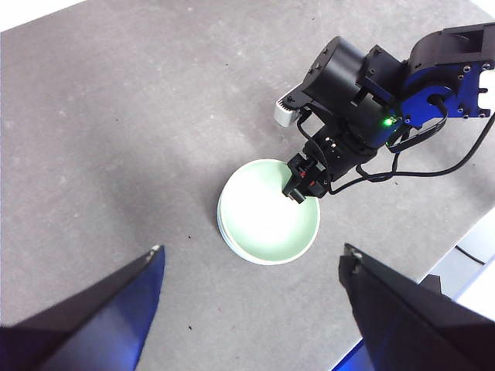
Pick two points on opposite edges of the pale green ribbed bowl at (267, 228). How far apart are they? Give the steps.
Real size ≈ 14.1 cm
Opposite edges: (231, 176), (301, 253)
Apparent size = √((301 - 231)² + (253 - 176)²) = 104 px
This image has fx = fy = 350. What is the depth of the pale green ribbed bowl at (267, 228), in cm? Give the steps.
Distance = focal length · real size / apparent size = 350 · 14.1 / 104 = 47.5 cm
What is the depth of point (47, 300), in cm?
46.2
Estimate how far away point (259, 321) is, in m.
0.473
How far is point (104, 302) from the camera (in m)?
0.087
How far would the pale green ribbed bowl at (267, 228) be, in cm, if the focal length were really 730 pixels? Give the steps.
Distance = focal length · real size / apparent size = 730 · 14.1 / 104 = 99.0 cm
